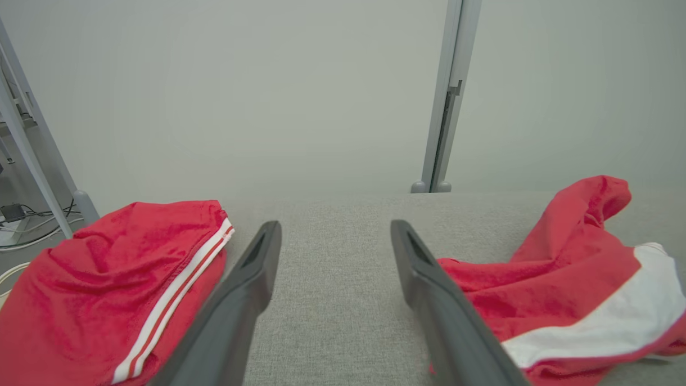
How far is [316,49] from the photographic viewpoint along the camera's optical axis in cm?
63.3

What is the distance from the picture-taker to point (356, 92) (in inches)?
26.68

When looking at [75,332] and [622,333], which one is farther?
[75,332]

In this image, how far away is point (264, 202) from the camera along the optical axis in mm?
431

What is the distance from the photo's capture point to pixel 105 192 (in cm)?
76.3

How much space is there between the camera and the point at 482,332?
2.39 inches

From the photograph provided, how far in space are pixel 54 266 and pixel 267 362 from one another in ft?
0.613

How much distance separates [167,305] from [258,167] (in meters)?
0.564

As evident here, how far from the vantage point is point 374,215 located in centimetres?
38.9

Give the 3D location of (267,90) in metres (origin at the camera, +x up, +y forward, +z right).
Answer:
(0.243, 0.666, -0.177)

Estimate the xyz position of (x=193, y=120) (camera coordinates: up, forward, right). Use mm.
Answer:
(180, 687, -369)

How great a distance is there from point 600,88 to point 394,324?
0.855 metres

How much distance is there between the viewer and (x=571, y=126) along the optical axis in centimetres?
73.1

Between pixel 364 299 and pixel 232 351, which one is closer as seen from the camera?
pixel 232 351

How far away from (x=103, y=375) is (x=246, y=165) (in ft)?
2.043

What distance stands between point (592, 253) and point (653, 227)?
0.287 metres

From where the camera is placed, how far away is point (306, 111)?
69.1 centimetres

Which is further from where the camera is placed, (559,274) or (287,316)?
(287,316)

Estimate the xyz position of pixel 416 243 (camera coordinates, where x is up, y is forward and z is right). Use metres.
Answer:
(-0.017, 0.092, 0.025)

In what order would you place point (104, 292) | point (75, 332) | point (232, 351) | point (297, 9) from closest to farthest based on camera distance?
point (232, 351) → point (75, 332) → point (104, 292) → point (297, 9)

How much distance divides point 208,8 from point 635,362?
0.821 metres

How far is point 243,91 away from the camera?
0.664 m

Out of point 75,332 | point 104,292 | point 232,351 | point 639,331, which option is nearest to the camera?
point 232,351
